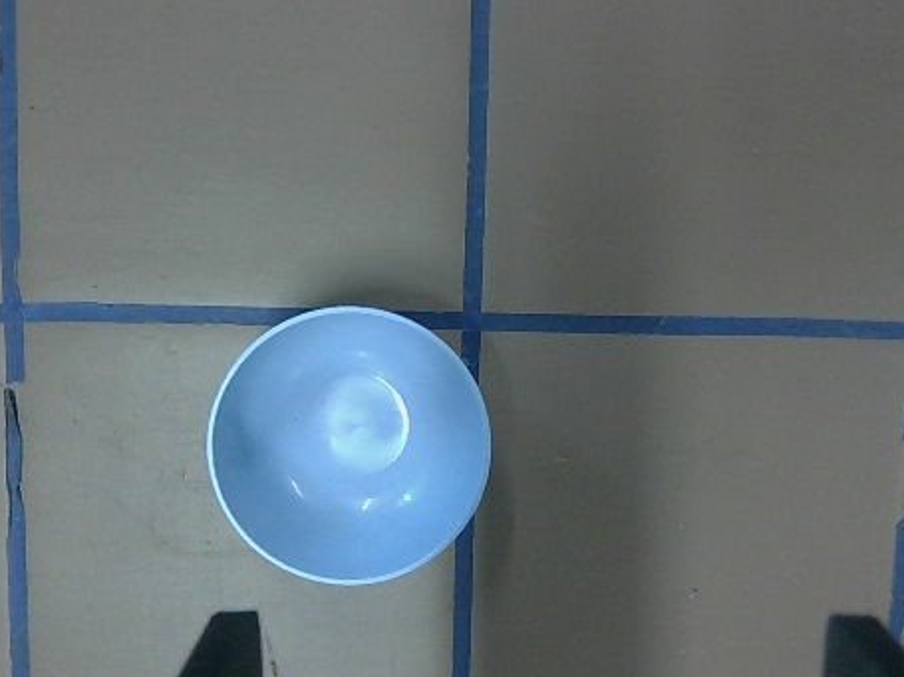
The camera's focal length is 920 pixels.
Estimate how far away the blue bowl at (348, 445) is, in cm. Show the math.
Actual size ≈ 13.6 cm
Edge pixels: (209, 445), (489, 445)
Size in the image = 489 - 209 = 280 px
Distance = focal length × actual size / size in the image = 920 × 13.6 / 280 = 44.7 cm
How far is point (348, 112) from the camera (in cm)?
47.8
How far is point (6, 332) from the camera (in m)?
0.490
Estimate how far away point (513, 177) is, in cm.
48.2
